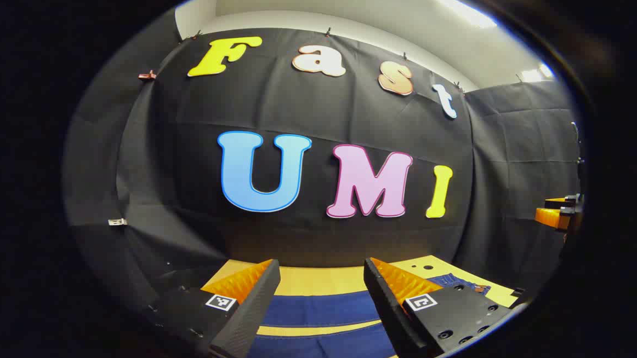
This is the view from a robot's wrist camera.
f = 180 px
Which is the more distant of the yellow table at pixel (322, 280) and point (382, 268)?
The yellow table at pixel (322, 280)
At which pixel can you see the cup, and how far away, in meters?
I can't find the cup in this picture.
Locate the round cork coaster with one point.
I don't see any round cork coaster in this image.
